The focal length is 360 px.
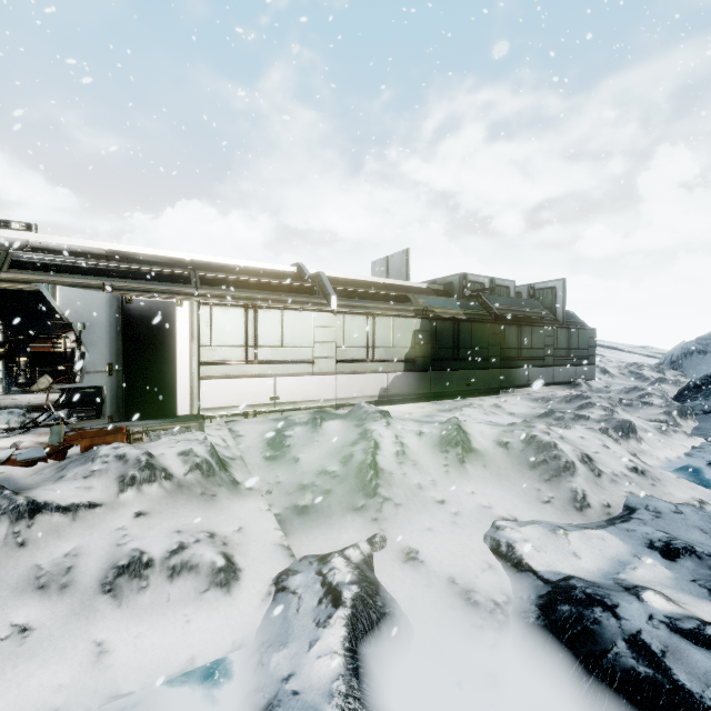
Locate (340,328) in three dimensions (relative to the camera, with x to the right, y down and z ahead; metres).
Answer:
(-0.43, -0.79, 10.27)

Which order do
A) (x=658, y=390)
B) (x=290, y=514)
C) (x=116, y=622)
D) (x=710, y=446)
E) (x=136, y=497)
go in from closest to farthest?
(x=116, y=622) < (x=136, y=497) < (x=290, y=514) < (x=710, y=446) < (x=658, y=390)

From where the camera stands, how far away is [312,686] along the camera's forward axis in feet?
9.15

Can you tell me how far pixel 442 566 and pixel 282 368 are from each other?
6.28 metres

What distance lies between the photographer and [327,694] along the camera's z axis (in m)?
2.69

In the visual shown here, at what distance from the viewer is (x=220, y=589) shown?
12.4 feet

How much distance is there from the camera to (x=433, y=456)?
6832 mm

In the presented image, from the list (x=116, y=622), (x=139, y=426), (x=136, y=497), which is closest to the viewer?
(x=116, y=622)

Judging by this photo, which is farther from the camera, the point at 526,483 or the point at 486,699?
the point at 526,483

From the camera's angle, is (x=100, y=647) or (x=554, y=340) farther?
(x=554, y=340)

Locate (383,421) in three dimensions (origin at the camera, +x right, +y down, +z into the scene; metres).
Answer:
(0.61, 1.43, 7.71)

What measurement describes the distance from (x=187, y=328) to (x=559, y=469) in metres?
8.40

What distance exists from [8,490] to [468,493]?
6.20 metres

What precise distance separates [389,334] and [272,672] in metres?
8.98

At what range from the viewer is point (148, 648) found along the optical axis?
321cm

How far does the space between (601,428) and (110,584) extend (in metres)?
10.3

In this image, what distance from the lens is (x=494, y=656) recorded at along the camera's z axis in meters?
3.35

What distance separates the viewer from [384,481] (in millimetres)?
5805

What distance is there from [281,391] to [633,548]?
7517 mm

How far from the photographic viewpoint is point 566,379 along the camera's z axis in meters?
16.2

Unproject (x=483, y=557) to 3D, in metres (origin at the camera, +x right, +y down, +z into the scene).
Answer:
(1.67, 2.62, 4.62)

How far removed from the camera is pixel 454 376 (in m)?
12.6
